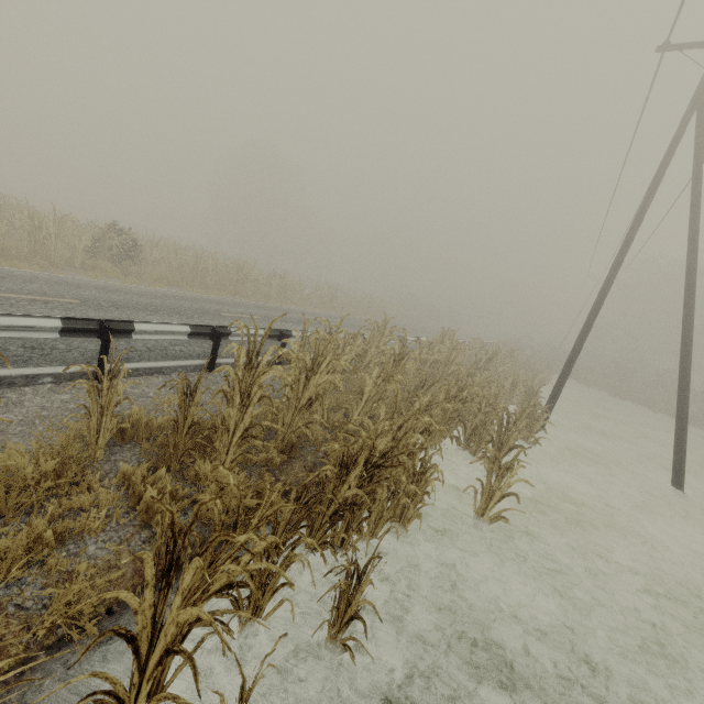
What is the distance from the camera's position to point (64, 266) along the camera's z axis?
12.6m

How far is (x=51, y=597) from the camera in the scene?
2506 mm

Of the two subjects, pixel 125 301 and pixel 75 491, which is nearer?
pixel 75 491

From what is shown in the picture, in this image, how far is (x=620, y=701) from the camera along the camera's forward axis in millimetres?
3621

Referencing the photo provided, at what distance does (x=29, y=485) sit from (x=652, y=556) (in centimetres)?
981

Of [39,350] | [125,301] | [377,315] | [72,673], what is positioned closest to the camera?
[72,673]

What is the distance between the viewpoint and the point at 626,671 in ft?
13.1

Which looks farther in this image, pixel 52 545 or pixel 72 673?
pixel 52 545

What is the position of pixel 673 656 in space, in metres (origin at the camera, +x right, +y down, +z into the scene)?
(4.07, 3.85, 4.45)

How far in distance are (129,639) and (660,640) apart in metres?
6.34

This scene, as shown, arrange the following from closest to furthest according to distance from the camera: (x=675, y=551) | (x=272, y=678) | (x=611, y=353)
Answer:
(x=272, y=678) → (x=675, y=551) → (x=611, y=353)

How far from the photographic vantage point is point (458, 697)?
123 inches

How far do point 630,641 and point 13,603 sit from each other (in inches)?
255

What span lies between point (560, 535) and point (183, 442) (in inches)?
261

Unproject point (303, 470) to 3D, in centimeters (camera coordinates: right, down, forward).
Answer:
(-70, 169, 503)

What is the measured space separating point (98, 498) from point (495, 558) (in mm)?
5137

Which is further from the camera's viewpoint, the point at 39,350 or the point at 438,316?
the point at 438,316

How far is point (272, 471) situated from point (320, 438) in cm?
111

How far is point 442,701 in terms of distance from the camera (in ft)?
10.0

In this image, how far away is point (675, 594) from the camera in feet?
18.9

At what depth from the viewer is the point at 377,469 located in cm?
371

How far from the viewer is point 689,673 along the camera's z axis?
4262 millimetres
